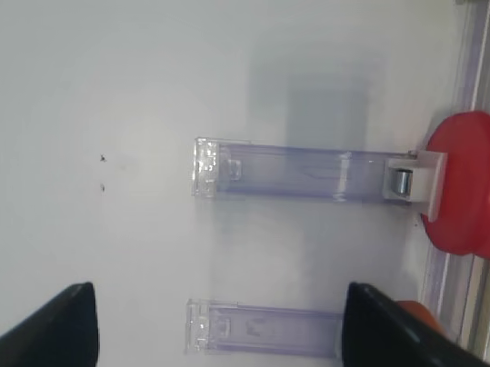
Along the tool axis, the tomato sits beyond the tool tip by 10.8 centimeters.
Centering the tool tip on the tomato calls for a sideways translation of 12.9 centimeters to the right.
